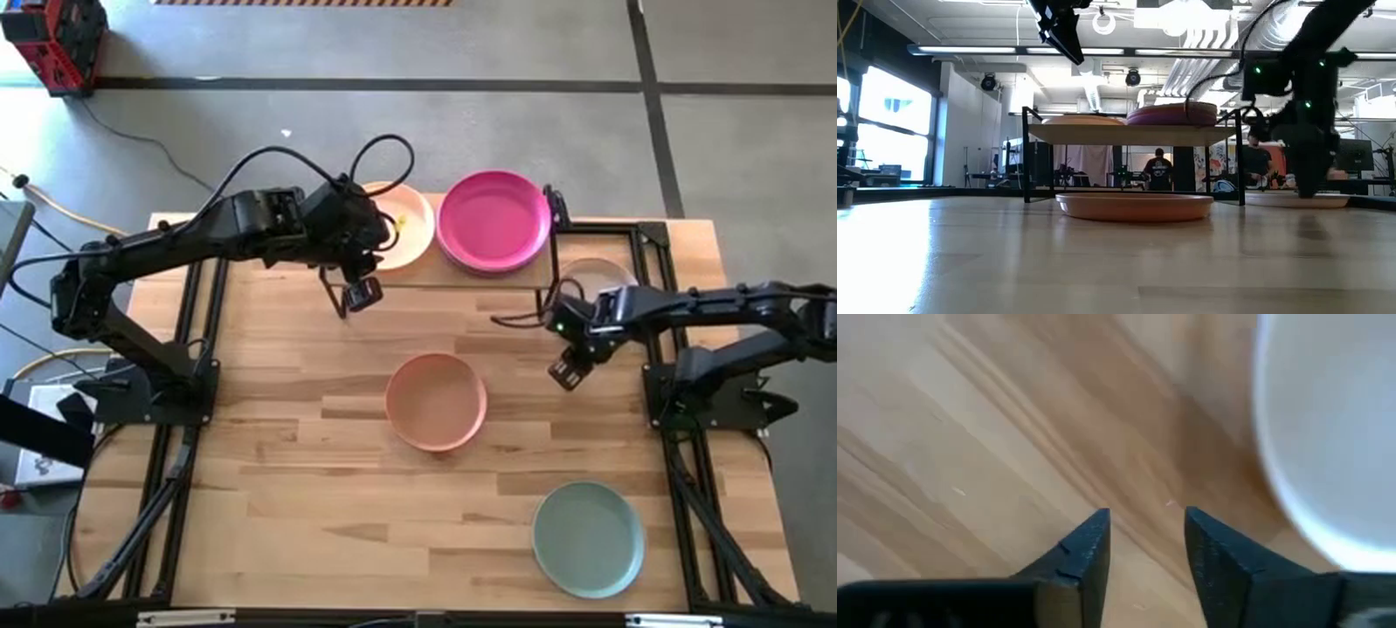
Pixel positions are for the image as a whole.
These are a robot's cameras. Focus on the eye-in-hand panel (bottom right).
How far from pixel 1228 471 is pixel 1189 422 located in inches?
1.14

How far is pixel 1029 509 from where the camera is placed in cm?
13.1

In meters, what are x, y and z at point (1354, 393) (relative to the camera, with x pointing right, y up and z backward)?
(0.100, 0.034, -0.120)

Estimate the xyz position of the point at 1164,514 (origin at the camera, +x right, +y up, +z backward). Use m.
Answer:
(0.020, -0.020, -0.133)

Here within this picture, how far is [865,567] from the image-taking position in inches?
5.36

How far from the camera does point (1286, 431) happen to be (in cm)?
12.4

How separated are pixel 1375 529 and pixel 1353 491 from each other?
1.9 cm

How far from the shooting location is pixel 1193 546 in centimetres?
9.2

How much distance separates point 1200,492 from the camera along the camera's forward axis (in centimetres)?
13.1

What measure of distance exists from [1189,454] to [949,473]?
108 millimetres

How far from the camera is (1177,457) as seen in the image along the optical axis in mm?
127

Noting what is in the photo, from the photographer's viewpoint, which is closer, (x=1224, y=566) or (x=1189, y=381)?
(x=1224, y=566)

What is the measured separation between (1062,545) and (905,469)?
0.099 meters

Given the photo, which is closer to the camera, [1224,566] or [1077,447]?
[1224,566]

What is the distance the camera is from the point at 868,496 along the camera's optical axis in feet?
0.419

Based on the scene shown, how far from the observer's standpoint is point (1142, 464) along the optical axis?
12.7cm

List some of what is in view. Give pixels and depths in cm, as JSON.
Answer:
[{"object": "pale plate", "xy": [1335, 436], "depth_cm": 12.5}]
